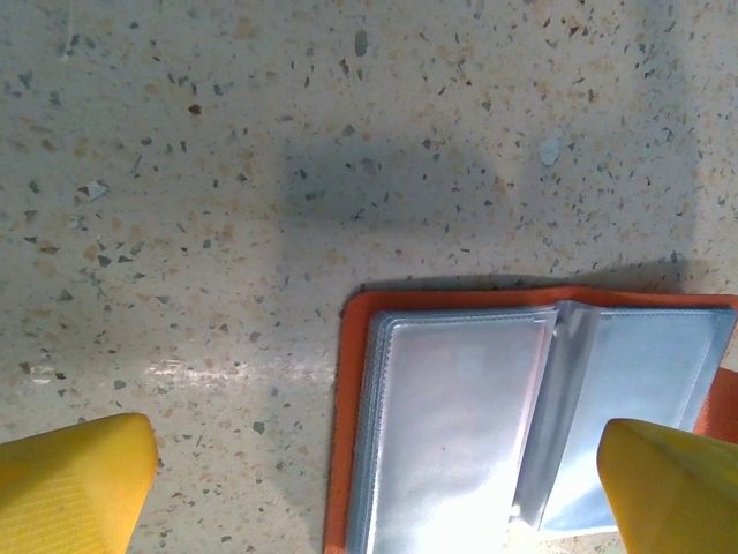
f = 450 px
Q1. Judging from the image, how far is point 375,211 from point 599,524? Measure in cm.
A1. Around 15.6 centimetres.

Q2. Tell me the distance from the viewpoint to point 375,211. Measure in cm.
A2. Around 12.0 centimetres.

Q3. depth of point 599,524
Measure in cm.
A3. Around 17.6 centimetres.

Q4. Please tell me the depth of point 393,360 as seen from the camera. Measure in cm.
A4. Around 12.5 centimetres.

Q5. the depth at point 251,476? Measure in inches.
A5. Around 5.3 inches.

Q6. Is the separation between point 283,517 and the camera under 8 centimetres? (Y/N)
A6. N.

